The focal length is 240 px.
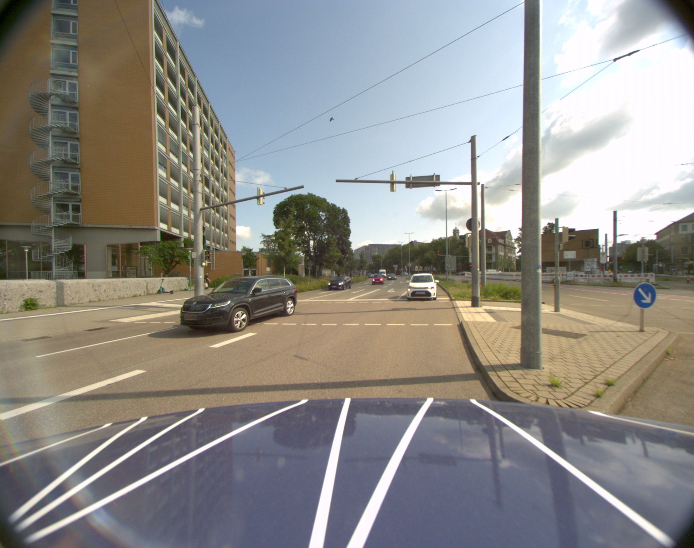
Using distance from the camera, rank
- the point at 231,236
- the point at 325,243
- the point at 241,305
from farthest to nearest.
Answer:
the point at 231,236 > the point at 325,243 > the point at 241,305

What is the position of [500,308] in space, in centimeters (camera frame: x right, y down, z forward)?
(640, 133, 1023)

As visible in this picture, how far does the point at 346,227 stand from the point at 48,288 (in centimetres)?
4475

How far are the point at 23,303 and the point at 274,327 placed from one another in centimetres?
1297

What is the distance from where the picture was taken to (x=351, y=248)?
5849cm

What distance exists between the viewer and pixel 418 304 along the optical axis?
38.8 ft

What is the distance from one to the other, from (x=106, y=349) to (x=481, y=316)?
1097 cm

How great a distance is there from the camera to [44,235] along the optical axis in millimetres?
27348

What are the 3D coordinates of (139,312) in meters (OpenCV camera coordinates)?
(-10.41, 1.77, 12.12)

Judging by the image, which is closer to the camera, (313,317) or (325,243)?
(313,317)

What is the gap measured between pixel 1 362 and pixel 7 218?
3883cm

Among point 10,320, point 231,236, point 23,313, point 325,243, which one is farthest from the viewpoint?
point 231,236

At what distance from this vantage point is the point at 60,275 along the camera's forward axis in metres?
26.5

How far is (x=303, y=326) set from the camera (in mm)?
8400

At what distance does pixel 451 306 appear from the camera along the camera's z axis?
11.0 m

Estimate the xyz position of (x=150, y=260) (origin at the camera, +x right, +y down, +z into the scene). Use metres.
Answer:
(-23.08, -1.90, 28.46)

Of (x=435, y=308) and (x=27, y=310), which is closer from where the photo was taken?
(x=435, y=308)

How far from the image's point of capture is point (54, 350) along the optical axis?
250 inches

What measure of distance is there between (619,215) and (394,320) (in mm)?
6365

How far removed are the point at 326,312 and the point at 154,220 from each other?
3188cm

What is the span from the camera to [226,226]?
208 ft

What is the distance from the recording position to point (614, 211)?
2.28 m

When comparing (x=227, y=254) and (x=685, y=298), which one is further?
(x=227, y=254)
